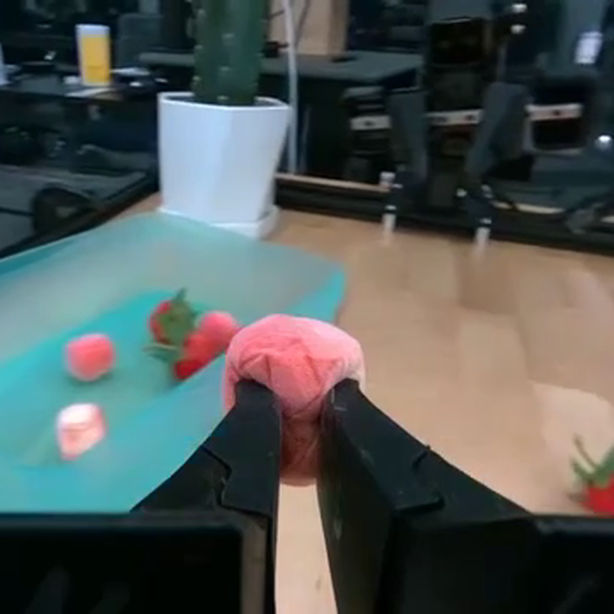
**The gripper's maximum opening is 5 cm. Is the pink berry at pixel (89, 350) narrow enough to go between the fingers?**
yep

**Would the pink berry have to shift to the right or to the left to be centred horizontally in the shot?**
right

